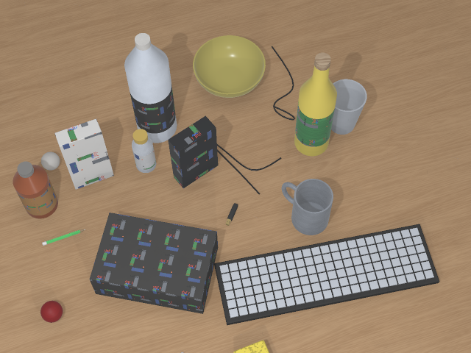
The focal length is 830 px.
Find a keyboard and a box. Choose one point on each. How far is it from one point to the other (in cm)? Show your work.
Keyboard: pixel (324, 273), depth ≈ 167.2 cm
Box: pixel (193, 151), depth ≈ 169.2 cm
Difference across the image ≈ 36.0 cm
Depth difference = 169.2 - 167.2 = 2.0 cm
Straight-line distance = √(difference across the image² + depth difference²) = √(36.0² + 2.0²) = 36.1 cm
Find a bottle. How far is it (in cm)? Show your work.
Position in the image: (35, 190)
Opposite edges: (19, 197), (50, 181)
Span in pixels = √((50 - 19)² + (197 - 181)²) = 35 px
Actual span ≈ 6.8 cm
Depth = focal length × actual span / span in pixels = 830 × 6.8 / 35 = 161.3 cm
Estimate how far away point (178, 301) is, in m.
1.616
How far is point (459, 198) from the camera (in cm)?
177.0
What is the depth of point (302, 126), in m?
1.738
